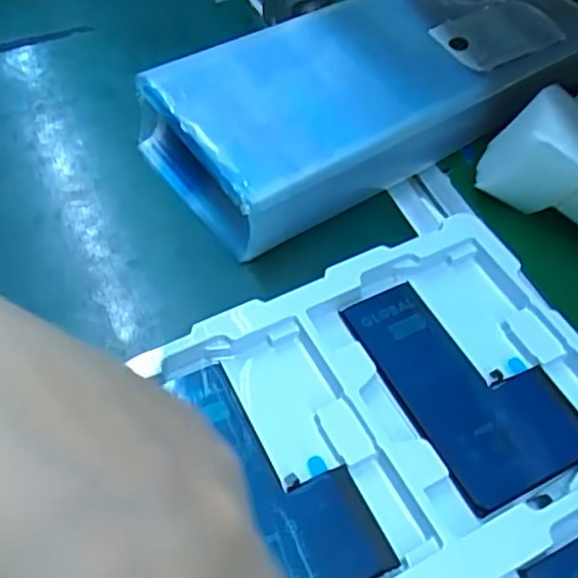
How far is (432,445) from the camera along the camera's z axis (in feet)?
0.910

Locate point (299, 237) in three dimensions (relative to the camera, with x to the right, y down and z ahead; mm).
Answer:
(6, -29, 383)

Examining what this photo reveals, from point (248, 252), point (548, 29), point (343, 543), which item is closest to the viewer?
point (343, 543)

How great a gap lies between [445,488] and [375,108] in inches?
8.93

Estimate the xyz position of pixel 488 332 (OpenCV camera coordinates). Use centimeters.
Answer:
(9.3, 2.1, 31.2)

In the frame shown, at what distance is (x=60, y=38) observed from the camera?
481 mm

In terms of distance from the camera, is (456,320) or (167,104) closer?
(456,320)

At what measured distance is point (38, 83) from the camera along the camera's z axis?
0.453 m

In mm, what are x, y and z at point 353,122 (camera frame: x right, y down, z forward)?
(37, -96, 385)

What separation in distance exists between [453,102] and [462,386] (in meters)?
0.193

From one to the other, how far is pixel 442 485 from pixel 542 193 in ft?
0.618

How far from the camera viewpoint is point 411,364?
300mm

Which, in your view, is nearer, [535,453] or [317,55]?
[535,453]

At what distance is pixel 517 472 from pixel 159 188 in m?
0.258

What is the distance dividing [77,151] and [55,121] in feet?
0.118

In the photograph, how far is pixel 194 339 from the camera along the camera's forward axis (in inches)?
11.68

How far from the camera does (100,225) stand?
0.387 meters

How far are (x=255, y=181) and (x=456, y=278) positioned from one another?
0.384ft

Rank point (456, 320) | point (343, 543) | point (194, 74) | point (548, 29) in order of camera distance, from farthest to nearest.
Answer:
1. point (548, 29)
2. point (194, 74)
3. point (456, 320)
4. point (343, 543)

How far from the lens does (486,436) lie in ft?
0.921

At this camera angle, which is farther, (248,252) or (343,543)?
(248,252)

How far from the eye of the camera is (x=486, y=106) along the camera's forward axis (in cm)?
42.4

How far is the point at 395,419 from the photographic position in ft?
0.928
